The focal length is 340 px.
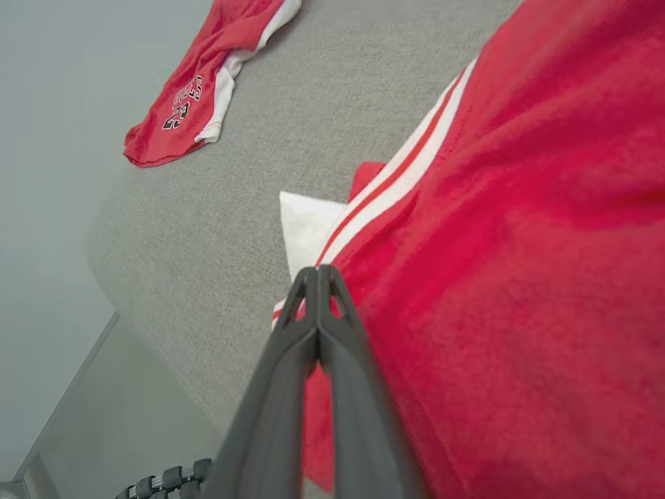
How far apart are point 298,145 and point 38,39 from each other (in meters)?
0.680

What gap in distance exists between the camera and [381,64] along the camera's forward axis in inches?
9.43

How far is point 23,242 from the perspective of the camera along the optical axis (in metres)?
0.620

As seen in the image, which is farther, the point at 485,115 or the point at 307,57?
the point at 307,57

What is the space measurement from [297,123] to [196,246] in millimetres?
121

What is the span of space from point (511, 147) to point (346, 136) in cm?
12.2

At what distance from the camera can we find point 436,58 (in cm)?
21.5

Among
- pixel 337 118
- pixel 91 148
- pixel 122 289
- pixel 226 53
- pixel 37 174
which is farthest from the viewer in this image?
pixel 91 148

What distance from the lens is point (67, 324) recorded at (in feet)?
2.354

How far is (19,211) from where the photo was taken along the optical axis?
1.974 ft

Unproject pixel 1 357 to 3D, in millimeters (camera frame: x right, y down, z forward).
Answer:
(-682, 225, 632)

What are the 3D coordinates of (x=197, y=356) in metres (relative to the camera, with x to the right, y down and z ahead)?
(-0.087, 0.069, 0.214)

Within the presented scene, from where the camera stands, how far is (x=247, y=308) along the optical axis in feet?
0.669

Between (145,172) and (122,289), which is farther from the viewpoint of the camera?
(145,172)

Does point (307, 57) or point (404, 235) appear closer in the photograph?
point (404, 235)

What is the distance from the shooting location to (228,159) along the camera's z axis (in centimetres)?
28.2

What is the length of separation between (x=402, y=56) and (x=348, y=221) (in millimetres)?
153

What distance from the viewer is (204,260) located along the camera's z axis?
24.4 cm

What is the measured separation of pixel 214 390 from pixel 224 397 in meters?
0.010

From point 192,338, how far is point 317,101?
0.192 m

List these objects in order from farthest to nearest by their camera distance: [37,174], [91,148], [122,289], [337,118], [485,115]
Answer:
1. [91,148]
2. [37,174]
3. [122,289]
4. [337,118]
5. [485,115]

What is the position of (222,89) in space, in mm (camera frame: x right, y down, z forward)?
(-111, -162, 335)

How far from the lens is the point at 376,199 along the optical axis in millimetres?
145
